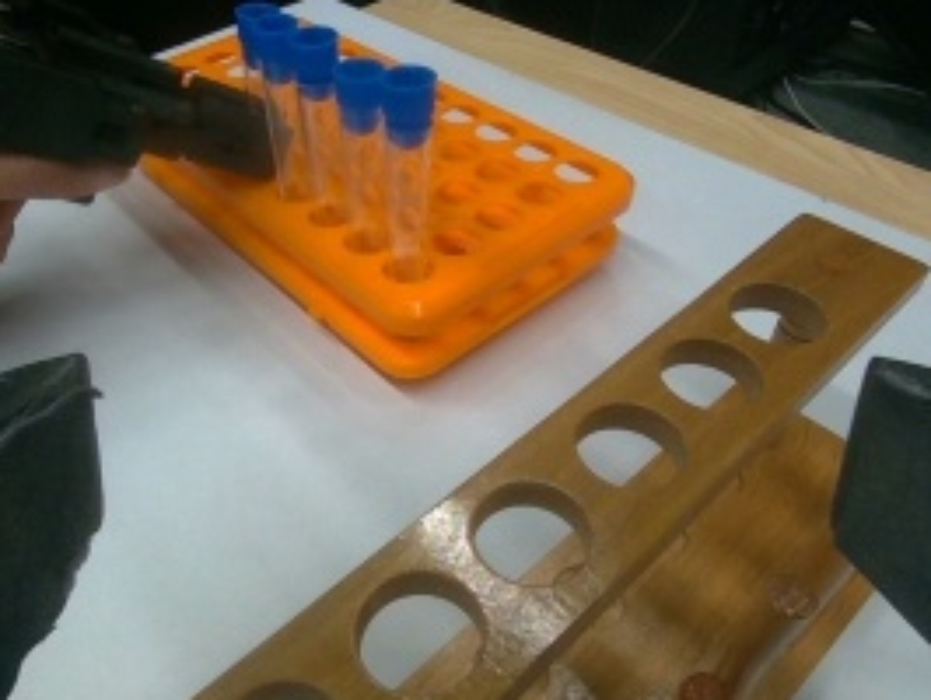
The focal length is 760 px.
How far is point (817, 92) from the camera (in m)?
1.74
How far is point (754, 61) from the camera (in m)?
1.63
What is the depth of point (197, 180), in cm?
34.7
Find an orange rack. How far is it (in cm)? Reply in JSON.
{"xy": [530, 194], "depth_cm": 30.3}
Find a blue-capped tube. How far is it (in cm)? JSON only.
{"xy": [407, 78], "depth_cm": 21.8}
